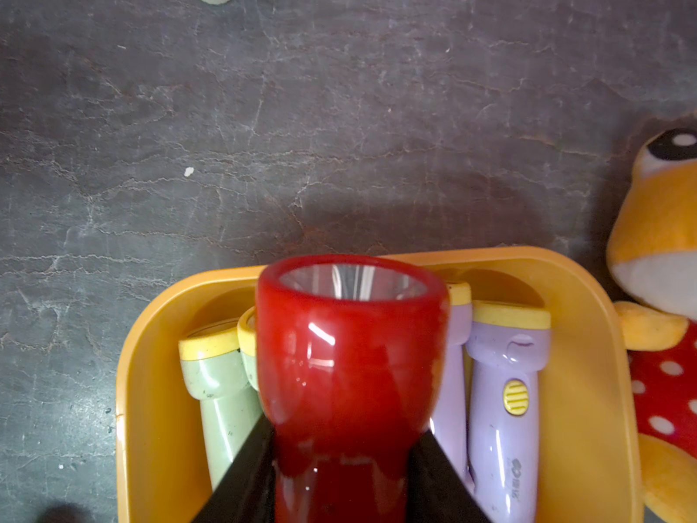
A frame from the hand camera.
Prompt: Which one is deeper in the image, the spot at <40, 250> or the spot at <147, 455>?
Response: spot at <40, 250>

Prompt: What depth does the camera see the spot at <451, 385> at? (Unit: inches)
Response: 6.7

Prompt: The spot at <187, 308> closer than the spot at <405, 190>? Answer yes or no.
Response: Yes.

